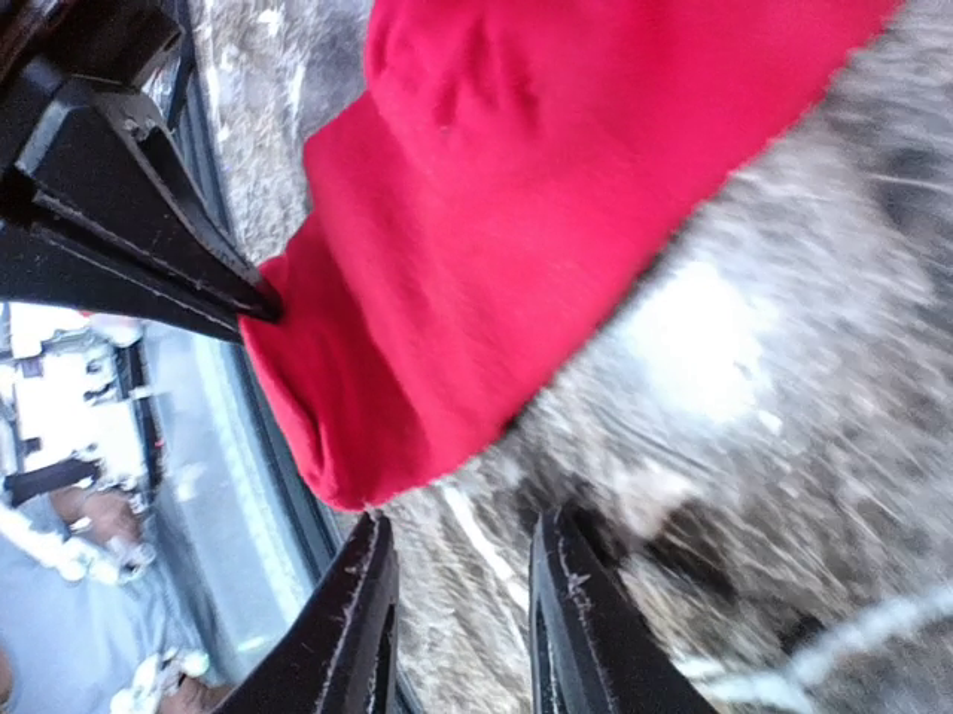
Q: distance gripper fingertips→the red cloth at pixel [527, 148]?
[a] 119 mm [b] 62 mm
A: b
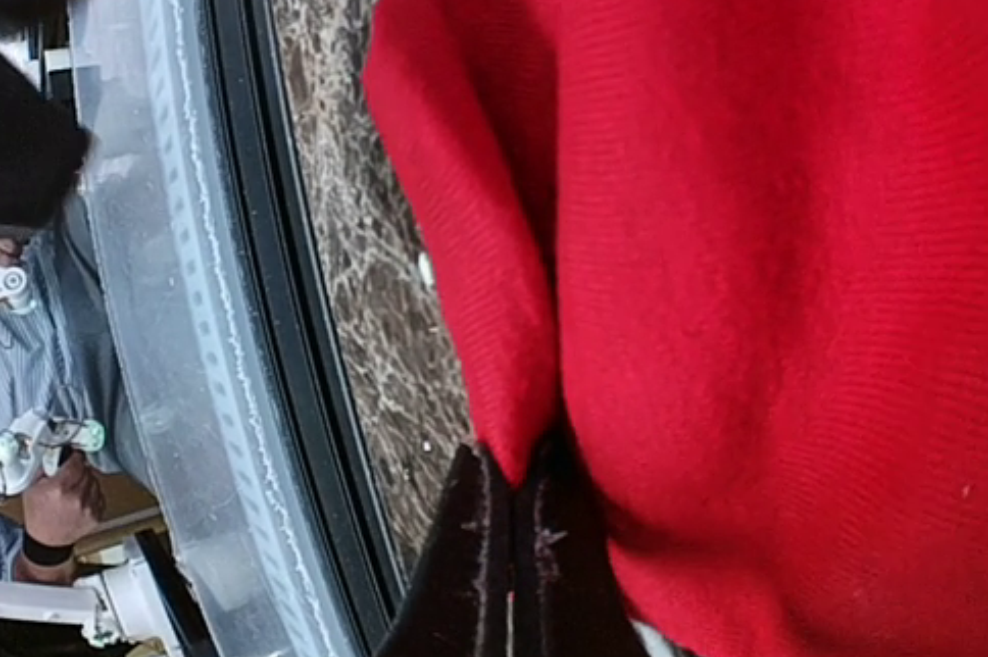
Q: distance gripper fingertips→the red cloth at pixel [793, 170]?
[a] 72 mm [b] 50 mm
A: b
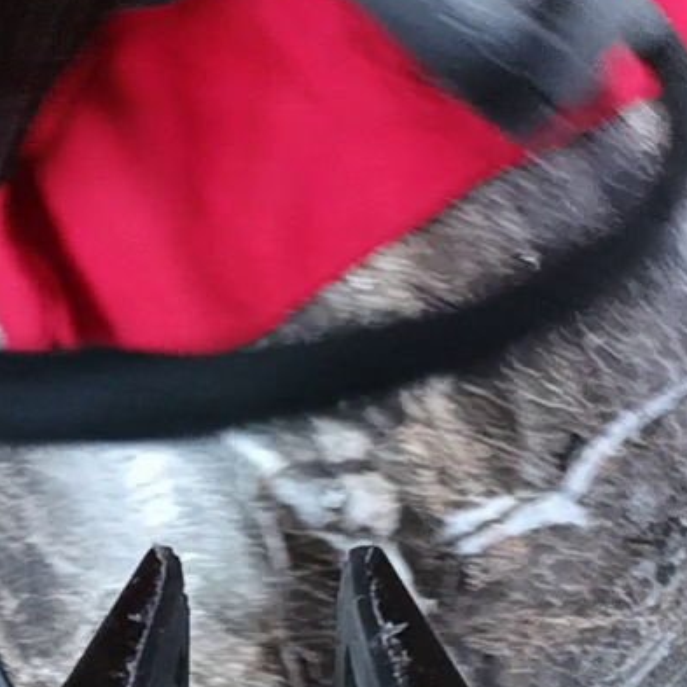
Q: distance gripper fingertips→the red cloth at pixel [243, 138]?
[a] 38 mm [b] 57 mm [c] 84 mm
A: c
